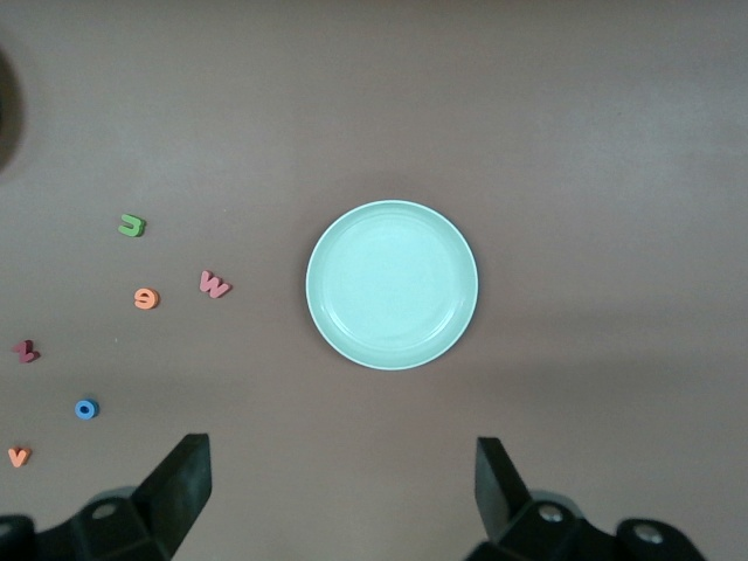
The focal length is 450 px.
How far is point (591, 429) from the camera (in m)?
0.568
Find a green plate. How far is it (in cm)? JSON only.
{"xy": [390, 284], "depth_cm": 54.4}
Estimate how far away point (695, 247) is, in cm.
53.4
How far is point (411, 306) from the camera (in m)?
0.547
